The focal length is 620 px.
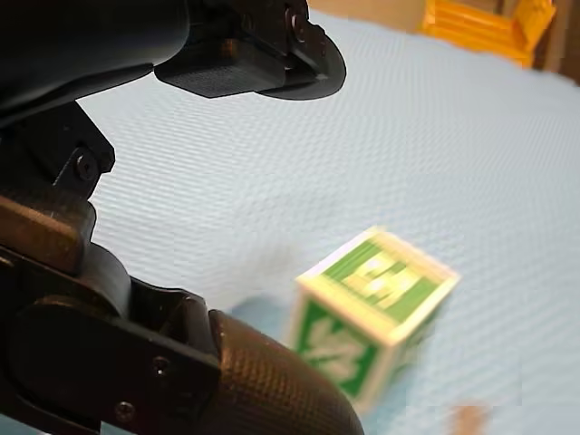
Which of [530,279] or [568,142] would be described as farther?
[568,142]

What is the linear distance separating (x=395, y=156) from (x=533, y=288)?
103 millimetres

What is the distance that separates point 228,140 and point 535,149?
0.17 metres

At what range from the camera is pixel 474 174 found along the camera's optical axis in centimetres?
27.2

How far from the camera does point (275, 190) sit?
0.26 m

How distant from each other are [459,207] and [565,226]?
5.5 cm

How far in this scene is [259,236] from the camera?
0.23m

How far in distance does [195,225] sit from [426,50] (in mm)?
305

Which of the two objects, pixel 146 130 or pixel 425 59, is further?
pixel 425 59

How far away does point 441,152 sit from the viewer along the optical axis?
0.29m

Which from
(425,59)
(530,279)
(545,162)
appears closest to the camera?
(530,279)

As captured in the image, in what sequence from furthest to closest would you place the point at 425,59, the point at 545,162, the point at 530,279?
the point at 425,59 > the point at 545,162 > the point at 530,279

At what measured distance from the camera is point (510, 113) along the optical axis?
34.3 centimetres

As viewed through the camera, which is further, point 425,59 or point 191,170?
point 425,59

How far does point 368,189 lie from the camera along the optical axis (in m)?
0.26

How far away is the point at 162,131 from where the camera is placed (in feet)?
0.98

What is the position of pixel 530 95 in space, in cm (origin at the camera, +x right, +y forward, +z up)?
(20.4, 37.9, 10.9)

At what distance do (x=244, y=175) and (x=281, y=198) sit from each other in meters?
0.02

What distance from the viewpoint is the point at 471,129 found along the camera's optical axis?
31.5cm

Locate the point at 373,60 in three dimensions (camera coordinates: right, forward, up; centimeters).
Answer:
(9.0, 40.8, 13.3)

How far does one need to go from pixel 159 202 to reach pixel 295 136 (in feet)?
0.28

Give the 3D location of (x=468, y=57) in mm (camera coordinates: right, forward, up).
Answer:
(180, 443, 154)

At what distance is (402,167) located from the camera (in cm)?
27.5
